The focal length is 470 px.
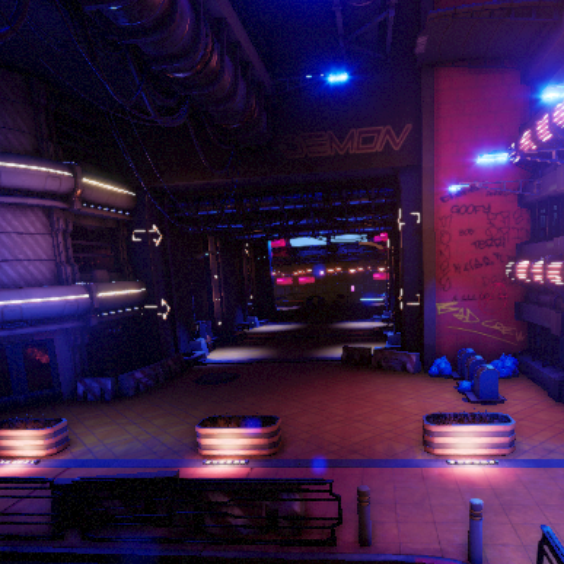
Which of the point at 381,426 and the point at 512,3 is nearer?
the point at 381,426

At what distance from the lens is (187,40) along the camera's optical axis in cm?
1348

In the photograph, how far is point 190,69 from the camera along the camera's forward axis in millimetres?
14574

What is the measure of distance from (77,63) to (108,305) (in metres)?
9.26

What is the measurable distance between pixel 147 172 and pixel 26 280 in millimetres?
8319

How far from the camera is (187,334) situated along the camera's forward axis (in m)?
29.5

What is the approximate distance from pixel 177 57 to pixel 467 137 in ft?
39.3

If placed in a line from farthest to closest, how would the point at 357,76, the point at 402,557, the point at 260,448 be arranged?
the point at 357,76, the point at 260,448, the point at 402,557

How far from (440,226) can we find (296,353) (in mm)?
11316

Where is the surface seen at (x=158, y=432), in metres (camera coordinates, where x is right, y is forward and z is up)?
(-3.91, 14.62, -4.85)

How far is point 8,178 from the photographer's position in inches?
701

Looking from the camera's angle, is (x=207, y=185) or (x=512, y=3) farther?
(x=207, y=185)

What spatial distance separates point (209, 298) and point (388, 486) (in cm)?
2515

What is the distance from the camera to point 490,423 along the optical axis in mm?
11197

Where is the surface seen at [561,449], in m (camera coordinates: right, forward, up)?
(7.15, 10.84, -4.27)

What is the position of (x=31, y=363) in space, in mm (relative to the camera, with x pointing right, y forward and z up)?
(-9931, 19206, -3415)

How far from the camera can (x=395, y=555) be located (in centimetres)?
716

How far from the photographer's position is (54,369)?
1959 cm

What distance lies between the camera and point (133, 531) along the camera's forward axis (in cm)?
873

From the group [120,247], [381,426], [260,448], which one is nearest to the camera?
[260,448]

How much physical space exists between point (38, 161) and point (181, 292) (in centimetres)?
1203

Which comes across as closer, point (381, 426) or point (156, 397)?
point (381, 426)

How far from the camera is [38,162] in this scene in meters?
18.6
